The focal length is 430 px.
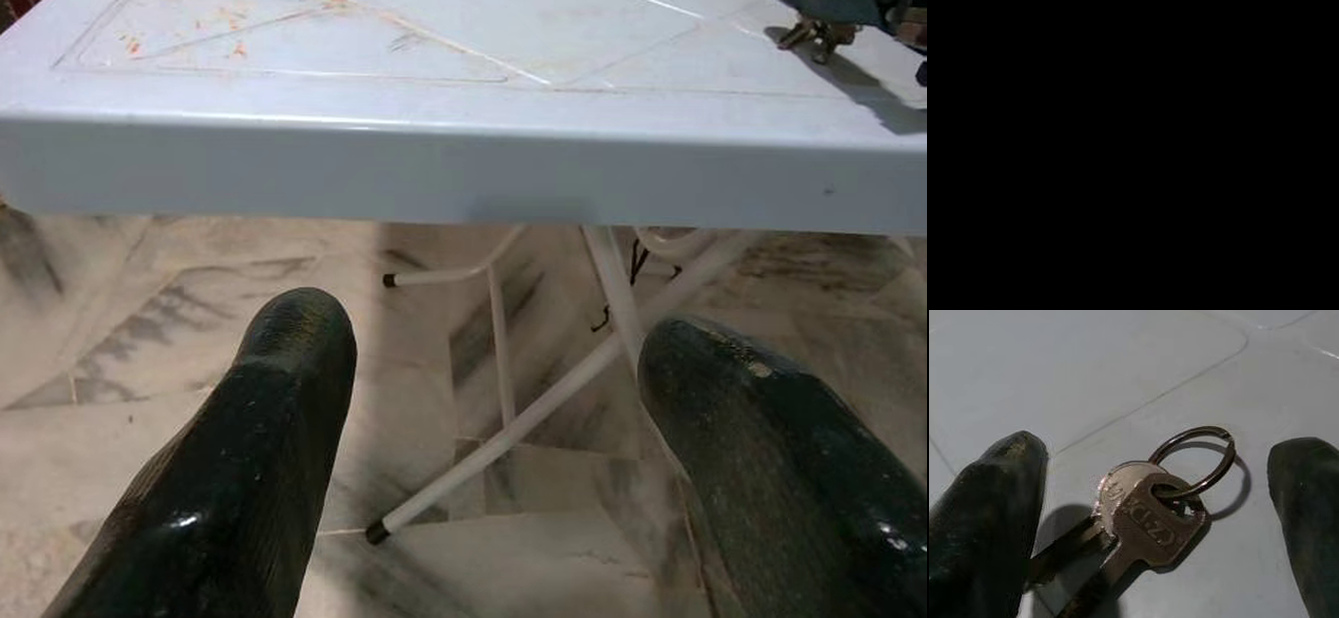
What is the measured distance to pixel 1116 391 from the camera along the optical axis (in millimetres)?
152

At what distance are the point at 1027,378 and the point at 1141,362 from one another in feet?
0.151

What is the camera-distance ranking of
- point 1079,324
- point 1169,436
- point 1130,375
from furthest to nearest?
point 1079,324 > point 1130,375 > point 1169,436

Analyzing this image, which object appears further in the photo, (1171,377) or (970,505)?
(1171,377)

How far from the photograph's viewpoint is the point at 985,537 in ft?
0.217

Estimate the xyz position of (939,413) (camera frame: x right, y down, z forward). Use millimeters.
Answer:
(-76, -20, 164)

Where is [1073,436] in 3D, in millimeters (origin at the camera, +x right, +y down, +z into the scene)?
(-20, -9, 141)

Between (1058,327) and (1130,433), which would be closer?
(1130,433)

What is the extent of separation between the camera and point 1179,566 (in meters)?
0.106

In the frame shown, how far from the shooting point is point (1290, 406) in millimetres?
132

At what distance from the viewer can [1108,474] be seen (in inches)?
4.62

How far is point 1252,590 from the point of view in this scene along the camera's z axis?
99 millimetres

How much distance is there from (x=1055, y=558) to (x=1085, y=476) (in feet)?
0.095

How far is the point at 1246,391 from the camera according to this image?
14.0 centimetres

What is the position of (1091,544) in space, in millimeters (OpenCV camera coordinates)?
(-11, 20, 110)

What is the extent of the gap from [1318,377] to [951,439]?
128 mm

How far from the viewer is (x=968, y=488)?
72mm

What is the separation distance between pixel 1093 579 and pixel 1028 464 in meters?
0.033

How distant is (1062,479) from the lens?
0.130 meters

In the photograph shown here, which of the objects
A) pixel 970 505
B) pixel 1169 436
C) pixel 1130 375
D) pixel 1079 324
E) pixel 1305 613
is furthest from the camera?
pixel 1079 324

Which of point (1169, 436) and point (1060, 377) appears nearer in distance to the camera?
point (1169, 436)

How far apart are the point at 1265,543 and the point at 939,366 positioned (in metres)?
0.159
